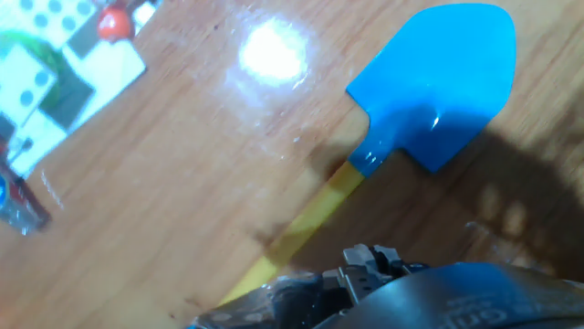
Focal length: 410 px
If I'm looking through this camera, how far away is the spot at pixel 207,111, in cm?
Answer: The depth is 33 cm.
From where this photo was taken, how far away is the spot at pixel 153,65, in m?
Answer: 0.32 m, roughly.
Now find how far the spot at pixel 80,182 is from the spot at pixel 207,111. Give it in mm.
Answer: 118 mm or so.
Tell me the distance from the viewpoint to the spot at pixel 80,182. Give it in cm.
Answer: Roughly 33 cm.
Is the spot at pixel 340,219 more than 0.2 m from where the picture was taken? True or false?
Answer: true
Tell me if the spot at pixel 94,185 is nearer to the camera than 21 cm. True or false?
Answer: false
